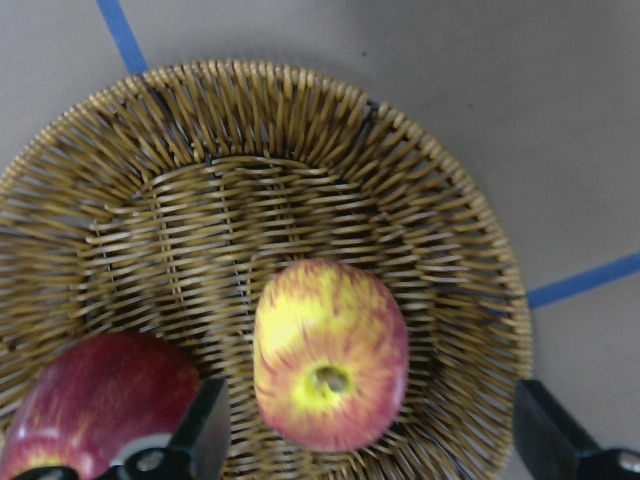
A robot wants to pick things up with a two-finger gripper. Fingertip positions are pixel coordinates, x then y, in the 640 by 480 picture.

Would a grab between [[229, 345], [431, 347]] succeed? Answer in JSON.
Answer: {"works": true}

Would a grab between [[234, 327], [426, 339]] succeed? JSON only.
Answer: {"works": true}

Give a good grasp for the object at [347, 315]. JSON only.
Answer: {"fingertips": [[230, 353], [431, 336]]}

